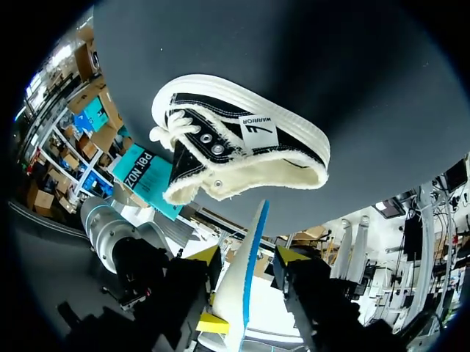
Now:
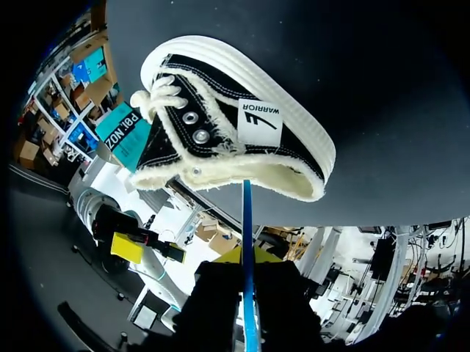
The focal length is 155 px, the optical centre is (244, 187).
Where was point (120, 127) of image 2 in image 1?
[136, 167]
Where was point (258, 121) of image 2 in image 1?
[257, 129]
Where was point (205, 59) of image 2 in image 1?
[205, 93]
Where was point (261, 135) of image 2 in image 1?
[262, 139]
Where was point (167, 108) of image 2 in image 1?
[186, 134]
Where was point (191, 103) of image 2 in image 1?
[203, 127]
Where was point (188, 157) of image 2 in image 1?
[211, 164]
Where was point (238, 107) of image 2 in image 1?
[239, 123]
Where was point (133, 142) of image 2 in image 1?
[151, 178]
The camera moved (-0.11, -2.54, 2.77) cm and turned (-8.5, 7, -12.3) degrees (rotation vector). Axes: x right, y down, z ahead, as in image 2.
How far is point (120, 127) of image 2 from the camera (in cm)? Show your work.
Same point in image 1: (136, 167)
Lens distortion: too large to triangulate
Depth ≈ 34.0 cm
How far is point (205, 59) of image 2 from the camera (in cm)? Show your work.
Same point in image 1: (205, 93)
Lens distortion: too large to triangulate
Depth ≈ 9.8 cm
